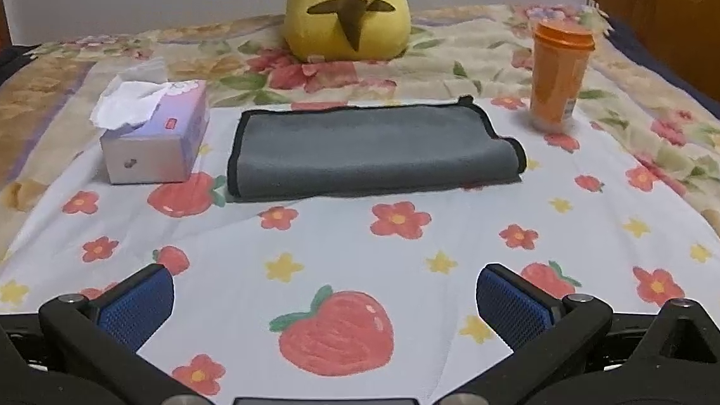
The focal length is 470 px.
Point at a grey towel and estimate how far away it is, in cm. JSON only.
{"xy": [369, 152], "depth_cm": 48.3}
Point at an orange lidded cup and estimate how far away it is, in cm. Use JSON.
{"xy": [559, 76], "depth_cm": 51.6}
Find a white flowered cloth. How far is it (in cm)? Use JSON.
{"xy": [356, 260], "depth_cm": 36.5}
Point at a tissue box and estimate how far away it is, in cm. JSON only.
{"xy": [153, 133], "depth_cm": 44.2}
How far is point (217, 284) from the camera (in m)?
0.34
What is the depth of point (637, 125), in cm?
60.2
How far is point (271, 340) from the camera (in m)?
0.30
